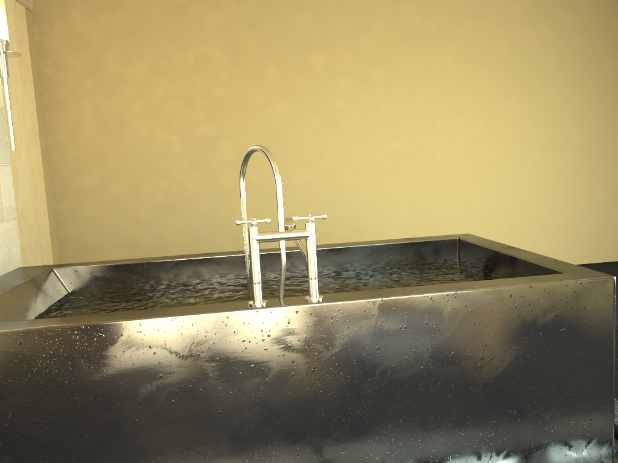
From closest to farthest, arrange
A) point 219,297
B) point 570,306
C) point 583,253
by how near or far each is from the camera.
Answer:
point 570,306, point 219,297, point 583,253

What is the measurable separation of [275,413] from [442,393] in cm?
50

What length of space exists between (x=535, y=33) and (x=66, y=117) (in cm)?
428

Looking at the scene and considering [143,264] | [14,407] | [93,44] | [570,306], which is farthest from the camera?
[93,44]

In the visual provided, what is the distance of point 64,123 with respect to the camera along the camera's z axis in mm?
4545

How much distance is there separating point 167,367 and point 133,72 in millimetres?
3692

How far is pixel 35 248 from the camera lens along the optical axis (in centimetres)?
413

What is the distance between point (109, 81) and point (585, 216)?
4.60 meters

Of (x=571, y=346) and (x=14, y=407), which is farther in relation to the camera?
(x=571, y=346)

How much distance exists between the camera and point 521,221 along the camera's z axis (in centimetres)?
516

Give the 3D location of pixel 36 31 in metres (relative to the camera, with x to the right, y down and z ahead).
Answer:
(-2.26, -1.59, 4.44)

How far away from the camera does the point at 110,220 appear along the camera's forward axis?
15.4 ft

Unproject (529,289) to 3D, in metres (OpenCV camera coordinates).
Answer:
(0.66, 0.20, 1.60)

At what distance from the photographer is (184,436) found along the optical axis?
151 cm

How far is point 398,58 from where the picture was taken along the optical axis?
4850 mm

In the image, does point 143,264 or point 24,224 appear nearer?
point 143,264

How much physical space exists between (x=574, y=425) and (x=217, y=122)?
3.77 m

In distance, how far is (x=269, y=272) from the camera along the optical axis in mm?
2479

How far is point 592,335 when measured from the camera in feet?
5.38

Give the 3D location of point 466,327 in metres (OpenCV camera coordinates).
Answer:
(0.47, 0.31, 1.58)

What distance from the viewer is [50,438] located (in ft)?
4.80

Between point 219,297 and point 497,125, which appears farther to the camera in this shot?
point 497,125

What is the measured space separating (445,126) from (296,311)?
3.87 metres
